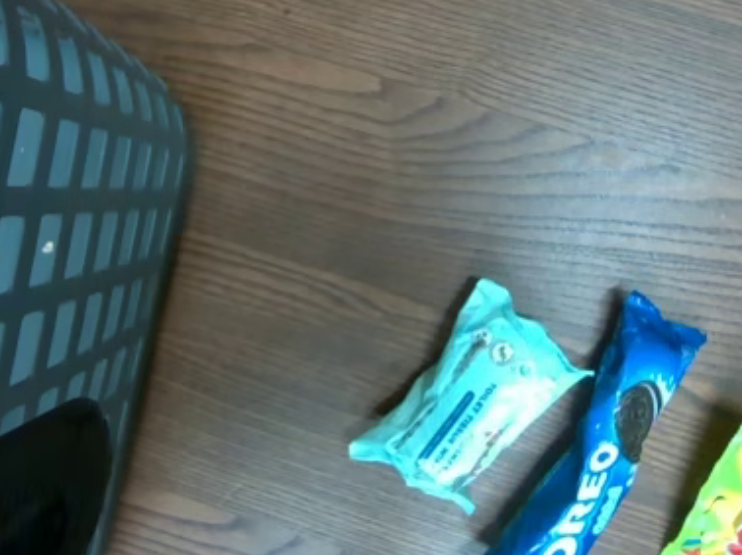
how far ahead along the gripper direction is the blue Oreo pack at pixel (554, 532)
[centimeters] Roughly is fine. Approx. 16 centimeters.
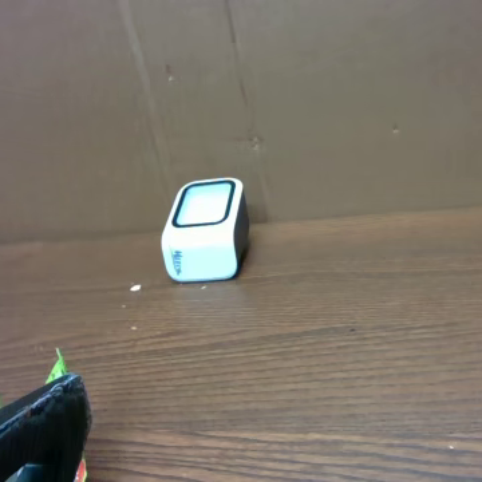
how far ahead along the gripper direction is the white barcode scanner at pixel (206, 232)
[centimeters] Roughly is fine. Approx. 39 centimeters.
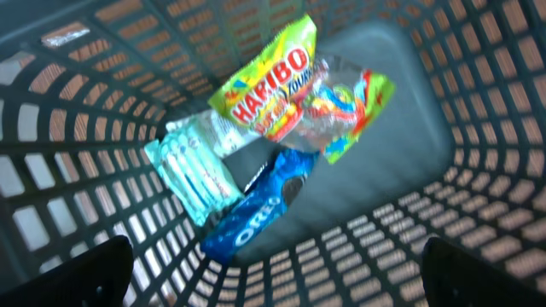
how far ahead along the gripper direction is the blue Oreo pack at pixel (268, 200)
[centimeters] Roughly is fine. Approx. 22 centimeters.
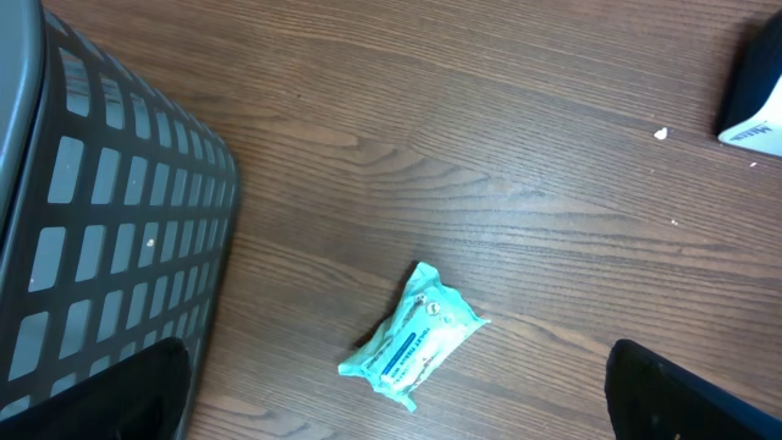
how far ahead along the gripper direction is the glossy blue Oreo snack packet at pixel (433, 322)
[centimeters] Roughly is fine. Approx. 21 centimeters.
